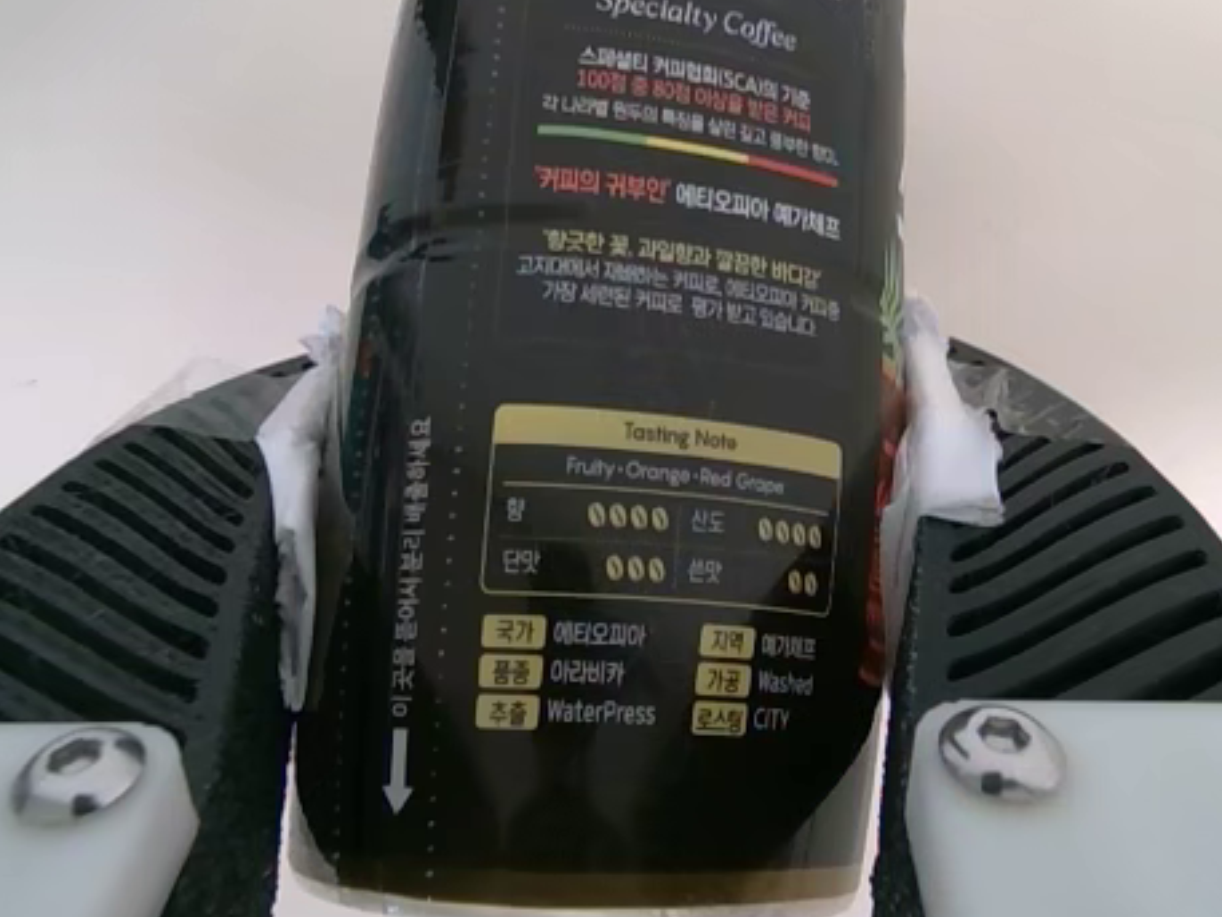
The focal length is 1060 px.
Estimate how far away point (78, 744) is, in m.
0.064
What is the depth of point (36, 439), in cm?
27.0
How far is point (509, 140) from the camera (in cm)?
9.4
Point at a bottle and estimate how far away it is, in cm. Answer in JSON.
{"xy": [594, 680], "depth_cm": 8.6}
